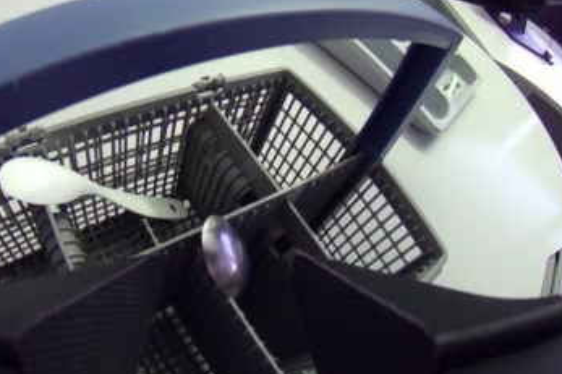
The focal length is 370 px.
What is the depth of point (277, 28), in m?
0.063
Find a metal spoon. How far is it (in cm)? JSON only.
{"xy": [222, 251], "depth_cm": 13.1}
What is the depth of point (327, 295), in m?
0.082
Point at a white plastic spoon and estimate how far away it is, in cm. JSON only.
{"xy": [73, 191], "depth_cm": 16.0}
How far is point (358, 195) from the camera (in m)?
0.206
